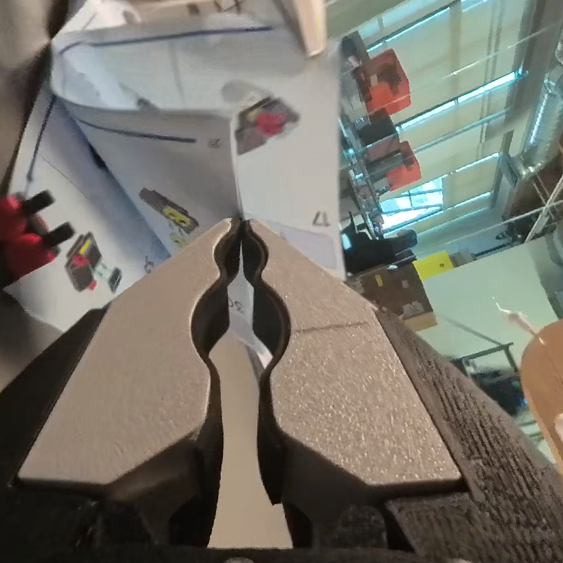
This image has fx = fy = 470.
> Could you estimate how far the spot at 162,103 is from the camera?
17.6 centimeters.
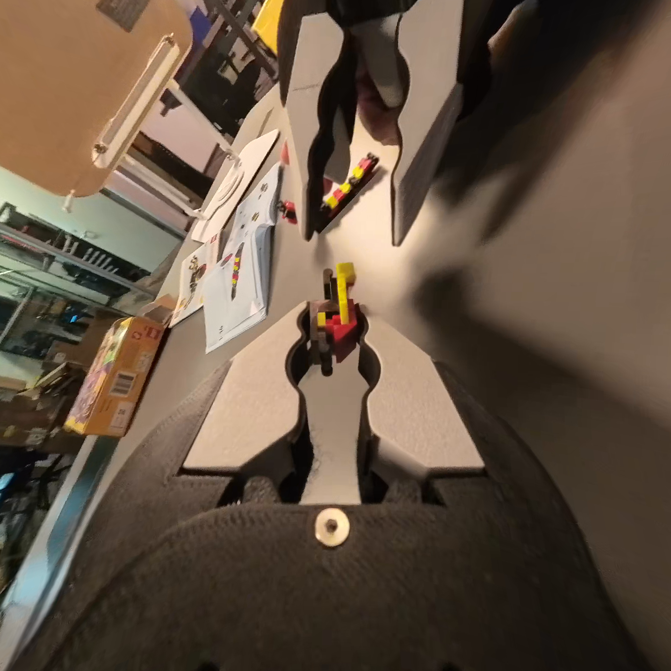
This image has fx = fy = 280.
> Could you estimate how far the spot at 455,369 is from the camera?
13.3 centimeters.
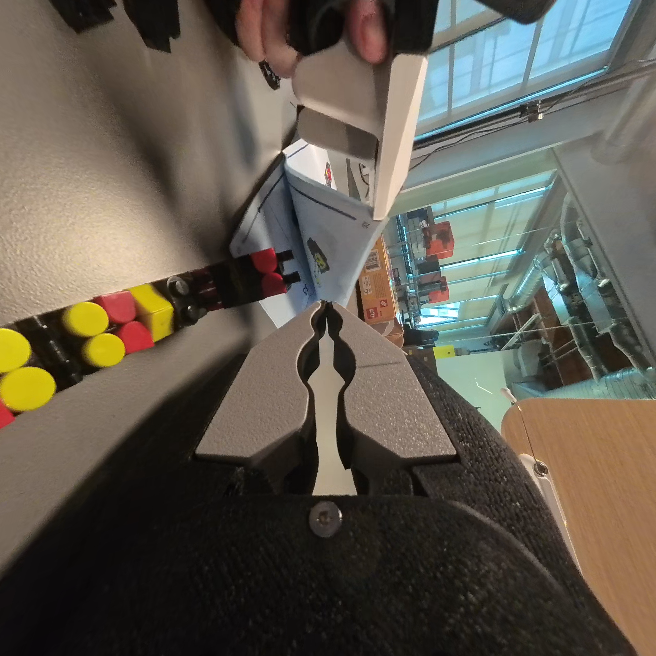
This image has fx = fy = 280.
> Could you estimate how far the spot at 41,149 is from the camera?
6.7 centimeters.
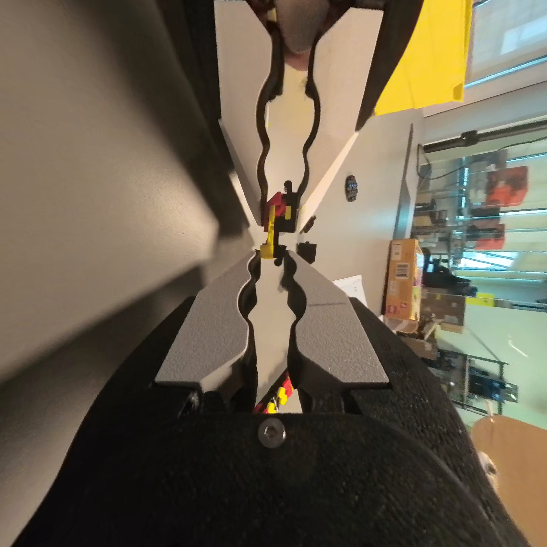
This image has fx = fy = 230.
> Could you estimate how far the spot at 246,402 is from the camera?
16.8 centimeters.
